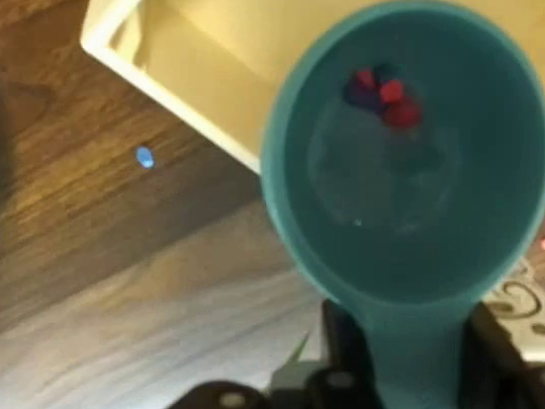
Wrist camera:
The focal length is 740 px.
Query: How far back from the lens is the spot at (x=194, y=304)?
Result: About 35.6 cm.
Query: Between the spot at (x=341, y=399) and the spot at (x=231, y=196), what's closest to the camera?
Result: The spot at (x=341, y=399).
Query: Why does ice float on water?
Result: Ice floats because it is less dense than liquid water.
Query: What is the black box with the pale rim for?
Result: The box with the pale rim is yellow, not black, and its purpose isn't clear from the photo.
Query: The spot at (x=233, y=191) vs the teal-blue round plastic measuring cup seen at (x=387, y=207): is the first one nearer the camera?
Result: Nope.
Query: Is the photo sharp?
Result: No, it's somewhat blurry.
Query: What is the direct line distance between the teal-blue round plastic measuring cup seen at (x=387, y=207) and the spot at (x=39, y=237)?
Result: About 19.5 cm.
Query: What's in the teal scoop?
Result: A few small red and dark pieces are in the teal scoop.
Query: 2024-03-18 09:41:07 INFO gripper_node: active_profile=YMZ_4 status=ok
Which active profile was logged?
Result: The logged active profile was YMZ_4.
